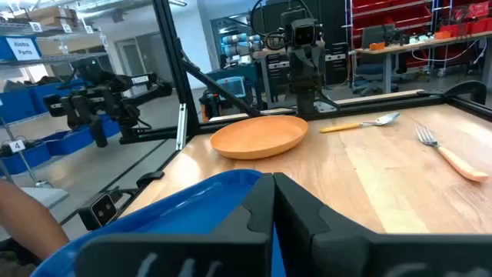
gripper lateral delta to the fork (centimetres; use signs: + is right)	30.2
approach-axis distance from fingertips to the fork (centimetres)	20.1
